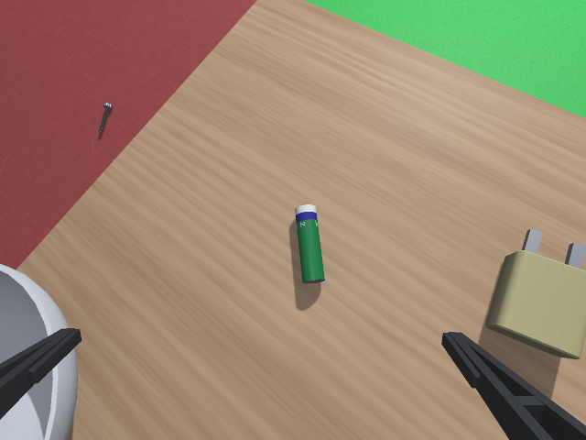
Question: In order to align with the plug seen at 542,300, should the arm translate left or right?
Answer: right

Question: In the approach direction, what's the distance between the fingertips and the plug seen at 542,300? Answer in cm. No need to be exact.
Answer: 7 cm

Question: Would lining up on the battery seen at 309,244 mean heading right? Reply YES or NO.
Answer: YES

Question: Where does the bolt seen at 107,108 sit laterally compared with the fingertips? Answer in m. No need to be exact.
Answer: 0.15 m to the left

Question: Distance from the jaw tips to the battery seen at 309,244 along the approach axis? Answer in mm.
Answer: 111 mm

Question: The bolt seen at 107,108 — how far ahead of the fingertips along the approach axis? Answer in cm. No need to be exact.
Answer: 21 cm

